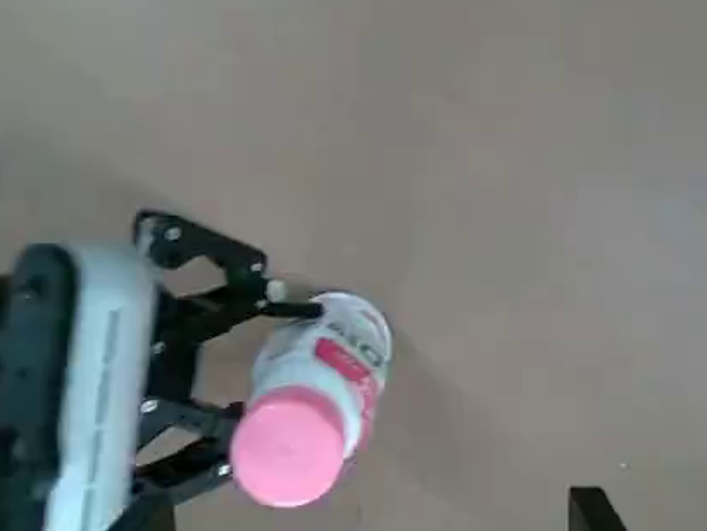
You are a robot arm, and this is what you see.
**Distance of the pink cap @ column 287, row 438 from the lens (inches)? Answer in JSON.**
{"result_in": 8.9}

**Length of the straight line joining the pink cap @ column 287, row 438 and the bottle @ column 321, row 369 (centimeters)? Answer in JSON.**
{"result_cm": 3.9}

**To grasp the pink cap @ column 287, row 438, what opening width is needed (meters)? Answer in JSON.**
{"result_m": 0.038}

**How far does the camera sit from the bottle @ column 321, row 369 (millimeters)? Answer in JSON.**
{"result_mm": 260}

